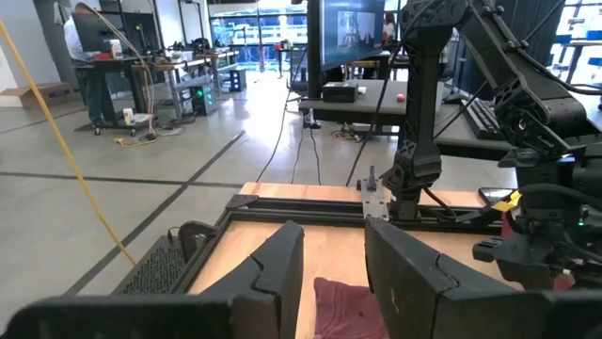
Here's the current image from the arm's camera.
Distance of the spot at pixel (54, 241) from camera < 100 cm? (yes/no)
No
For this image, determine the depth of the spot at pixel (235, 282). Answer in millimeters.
62
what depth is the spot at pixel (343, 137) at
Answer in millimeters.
3734
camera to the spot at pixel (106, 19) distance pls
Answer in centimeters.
361.9
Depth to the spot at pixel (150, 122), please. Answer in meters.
4.159
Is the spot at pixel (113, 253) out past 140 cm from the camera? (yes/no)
Yes
